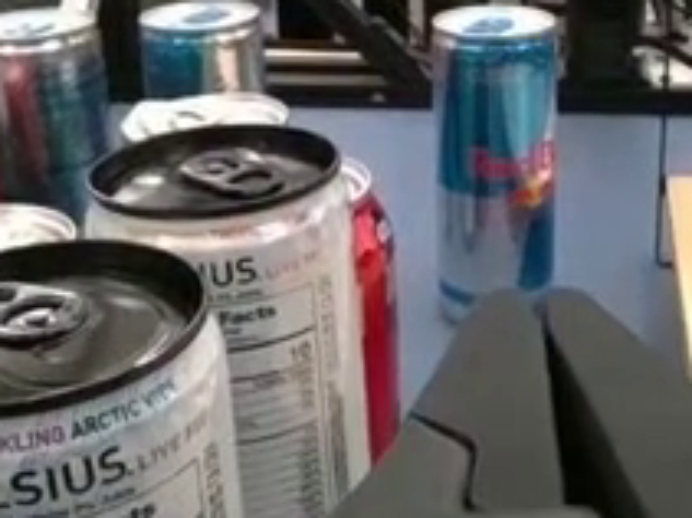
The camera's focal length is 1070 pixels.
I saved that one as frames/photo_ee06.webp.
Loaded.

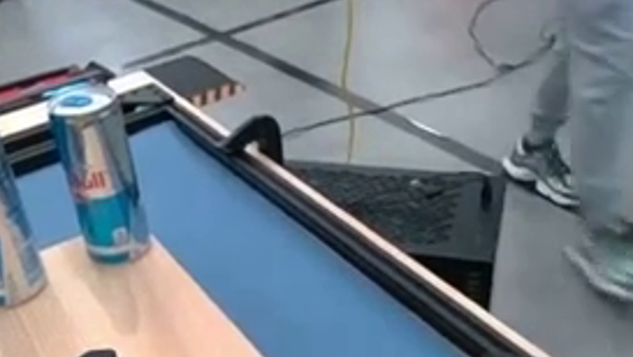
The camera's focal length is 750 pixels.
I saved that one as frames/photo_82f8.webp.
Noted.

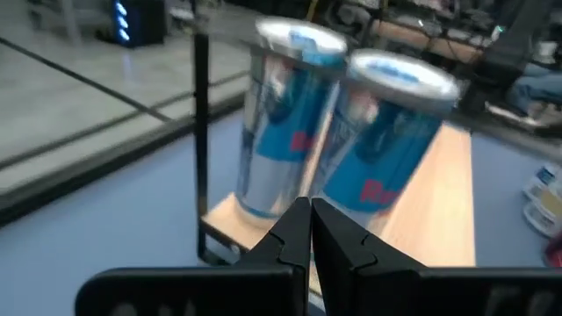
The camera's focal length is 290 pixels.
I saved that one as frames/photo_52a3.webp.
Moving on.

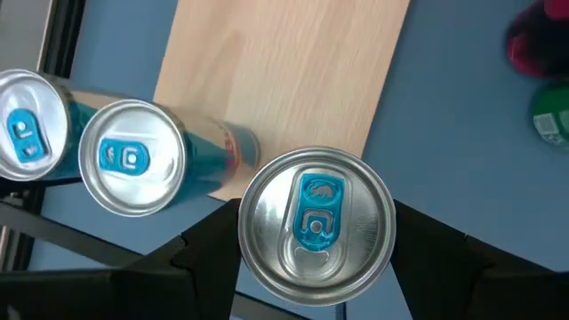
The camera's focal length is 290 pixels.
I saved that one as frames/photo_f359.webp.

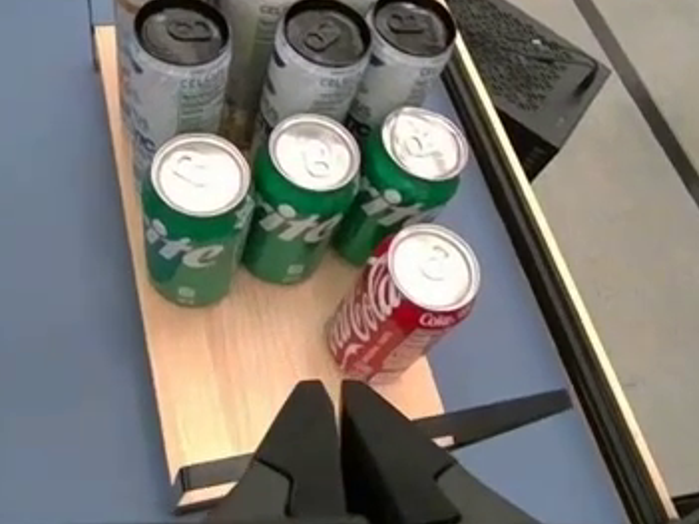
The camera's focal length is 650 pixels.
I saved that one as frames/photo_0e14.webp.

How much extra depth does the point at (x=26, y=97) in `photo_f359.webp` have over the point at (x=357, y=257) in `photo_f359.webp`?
Approx. 1.4 inches
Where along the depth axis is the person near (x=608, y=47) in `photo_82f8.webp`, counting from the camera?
Approx. 67.4 inches
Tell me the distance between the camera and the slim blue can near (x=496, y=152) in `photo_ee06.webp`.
Approx. 17.5 inches
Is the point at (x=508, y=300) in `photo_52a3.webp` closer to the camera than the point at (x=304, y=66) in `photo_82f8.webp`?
Yes
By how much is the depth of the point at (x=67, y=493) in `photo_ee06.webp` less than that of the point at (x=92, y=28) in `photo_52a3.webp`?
104.0 inches
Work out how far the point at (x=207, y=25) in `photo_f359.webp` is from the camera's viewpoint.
Approx. 10.0 inches
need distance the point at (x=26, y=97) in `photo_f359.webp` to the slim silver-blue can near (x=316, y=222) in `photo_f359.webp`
Approx. 5.5 inches
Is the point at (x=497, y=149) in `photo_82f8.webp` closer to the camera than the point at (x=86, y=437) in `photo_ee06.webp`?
No
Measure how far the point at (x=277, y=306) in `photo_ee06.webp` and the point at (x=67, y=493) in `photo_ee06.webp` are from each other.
Approx. 3.0 inches
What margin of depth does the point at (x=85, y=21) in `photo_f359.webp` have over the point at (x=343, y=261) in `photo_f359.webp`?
Approx. 8.8 inches
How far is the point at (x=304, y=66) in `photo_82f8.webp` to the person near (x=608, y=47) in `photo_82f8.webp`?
Approx. 67.9 inches
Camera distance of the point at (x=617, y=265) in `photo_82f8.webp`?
Approx. 75.2 inches
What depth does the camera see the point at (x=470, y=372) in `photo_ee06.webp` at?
Approx. 3.3 inches
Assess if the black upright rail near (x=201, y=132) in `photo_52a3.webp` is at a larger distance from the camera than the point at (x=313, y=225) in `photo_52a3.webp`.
Yes
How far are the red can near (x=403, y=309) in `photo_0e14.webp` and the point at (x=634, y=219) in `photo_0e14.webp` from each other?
Approx. 63.7 inches
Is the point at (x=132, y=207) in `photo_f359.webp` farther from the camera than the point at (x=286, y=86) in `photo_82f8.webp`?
No
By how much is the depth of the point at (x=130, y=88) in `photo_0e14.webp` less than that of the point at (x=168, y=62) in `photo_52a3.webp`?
90.9 inches
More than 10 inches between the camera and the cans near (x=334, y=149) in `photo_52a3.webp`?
No
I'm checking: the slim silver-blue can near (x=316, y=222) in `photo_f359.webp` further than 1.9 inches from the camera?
Yes
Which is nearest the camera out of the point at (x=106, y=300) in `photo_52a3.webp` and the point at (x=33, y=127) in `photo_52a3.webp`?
The point at (x=106, y=300) in `photo_52a3.webp`
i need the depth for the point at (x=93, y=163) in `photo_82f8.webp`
Approx. 21.7 inches
